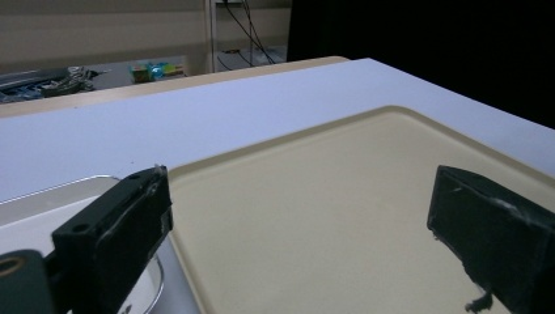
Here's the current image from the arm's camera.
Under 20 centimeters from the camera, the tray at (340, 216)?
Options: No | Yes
No
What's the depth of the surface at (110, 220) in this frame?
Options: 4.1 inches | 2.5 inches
2.5 inches
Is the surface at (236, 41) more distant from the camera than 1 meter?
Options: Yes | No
Yes
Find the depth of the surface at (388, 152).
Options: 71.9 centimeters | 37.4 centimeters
37.4 centimeters
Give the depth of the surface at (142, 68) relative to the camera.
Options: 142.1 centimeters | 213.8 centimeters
213.8 centimeters
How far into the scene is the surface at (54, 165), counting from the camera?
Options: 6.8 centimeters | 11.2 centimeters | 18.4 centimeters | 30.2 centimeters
30.2 centimeters
